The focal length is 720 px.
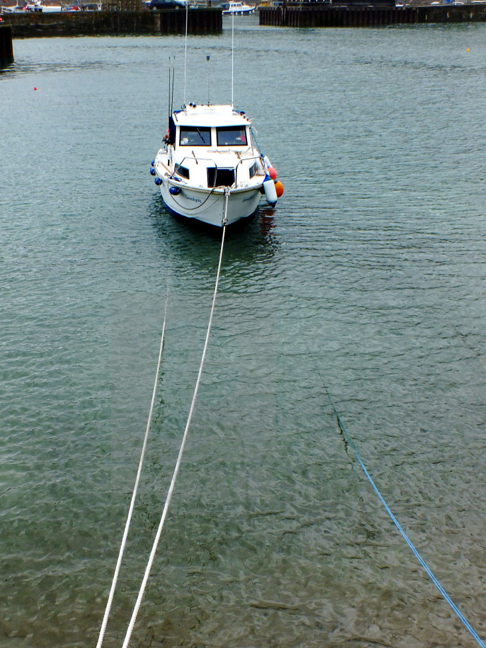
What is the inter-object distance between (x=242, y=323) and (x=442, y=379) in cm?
526

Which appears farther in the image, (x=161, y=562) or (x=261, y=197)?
(x=261, y=197)

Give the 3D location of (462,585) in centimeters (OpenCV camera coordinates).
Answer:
(306, 367, 1006)

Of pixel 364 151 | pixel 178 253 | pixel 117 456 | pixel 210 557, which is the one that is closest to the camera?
pixel 210 557

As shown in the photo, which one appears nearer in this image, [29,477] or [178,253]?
[29,477]

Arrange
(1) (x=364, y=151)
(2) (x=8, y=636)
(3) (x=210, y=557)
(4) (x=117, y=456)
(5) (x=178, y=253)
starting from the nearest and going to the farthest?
(2) (x=8, y=636), (3) (x=210, y=557), (4) (x=117, y=456), (5) (x=178, y=253), (1) (x=364, y=151)

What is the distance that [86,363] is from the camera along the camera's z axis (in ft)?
53.6

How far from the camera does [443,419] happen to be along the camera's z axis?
14.4 meters

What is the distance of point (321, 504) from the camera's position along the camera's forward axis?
11.9 metres

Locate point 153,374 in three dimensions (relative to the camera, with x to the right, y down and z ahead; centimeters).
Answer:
(-200, 113, 1589)

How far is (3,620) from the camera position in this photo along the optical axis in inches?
362

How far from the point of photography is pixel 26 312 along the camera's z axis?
747 inches

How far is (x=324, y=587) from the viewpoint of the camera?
32.8 feet

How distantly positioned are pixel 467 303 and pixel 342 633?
12559 mm

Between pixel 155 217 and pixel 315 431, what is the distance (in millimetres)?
15040

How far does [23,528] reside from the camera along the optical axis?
36.1ft

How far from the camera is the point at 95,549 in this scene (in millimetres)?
10619

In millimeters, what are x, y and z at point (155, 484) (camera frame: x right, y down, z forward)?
(-1512, 2785, 12206)

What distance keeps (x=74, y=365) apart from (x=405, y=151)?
26.1m

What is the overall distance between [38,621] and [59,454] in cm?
407

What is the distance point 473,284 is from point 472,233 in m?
4.77

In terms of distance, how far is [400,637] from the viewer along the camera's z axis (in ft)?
30.1

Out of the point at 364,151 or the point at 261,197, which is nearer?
the point at 261,197
